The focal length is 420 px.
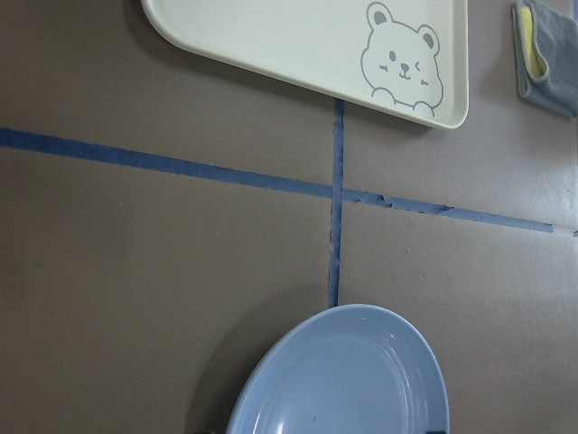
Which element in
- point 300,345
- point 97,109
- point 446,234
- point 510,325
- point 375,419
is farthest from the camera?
point 510,325

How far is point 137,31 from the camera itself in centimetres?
26.2

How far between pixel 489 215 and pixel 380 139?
0.533 ft

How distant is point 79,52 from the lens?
24.4 cm

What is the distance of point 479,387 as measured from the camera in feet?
1.344

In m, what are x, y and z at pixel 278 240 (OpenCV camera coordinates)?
(-0.008, 0.015, 0.305)

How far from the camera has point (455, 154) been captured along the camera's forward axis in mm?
417

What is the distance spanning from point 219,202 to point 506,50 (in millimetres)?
399

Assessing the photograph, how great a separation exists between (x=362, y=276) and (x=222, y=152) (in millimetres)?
151

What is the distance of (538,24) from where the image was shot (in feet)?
1.649

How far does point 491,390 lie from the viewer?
0.419 m

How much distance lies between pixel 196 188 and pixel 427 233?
22.2cm

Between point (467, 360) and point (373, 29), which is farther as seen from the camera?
point (467, 360)

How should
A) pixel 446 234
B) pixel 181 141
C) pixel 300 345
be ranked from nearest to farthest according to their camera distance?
pixel 181 141 < pixel 300 345 < pixel 446 234

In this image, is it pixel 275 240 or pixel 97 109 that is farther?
pixel 275 240

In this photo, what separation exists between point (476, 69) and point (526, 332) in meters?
0.289

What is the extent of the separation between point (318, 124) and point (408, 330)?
17.7 cm

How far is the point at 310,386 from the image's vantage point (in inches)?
11.97

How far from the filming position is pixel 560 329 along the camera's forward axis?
495mm

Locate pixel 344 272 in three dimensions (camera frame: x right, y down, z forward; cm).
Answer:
(4.4, 4.2, 33.4)

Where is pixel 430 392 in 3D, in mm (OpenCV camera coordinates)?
(117, 144, 350)

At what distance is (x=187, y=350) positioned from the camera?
26.4 centimetres

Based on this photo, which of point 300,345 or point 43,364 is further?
point 300,345
